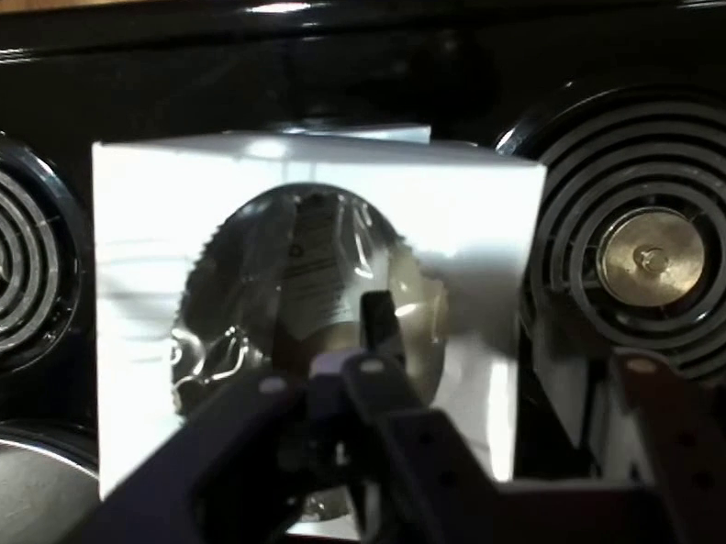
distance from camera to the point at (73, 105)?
41.7 cm
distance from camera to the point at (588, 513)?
9.2 cm
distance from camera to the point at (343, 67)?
40.5 cm
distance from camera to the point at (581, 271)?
41.9 cm
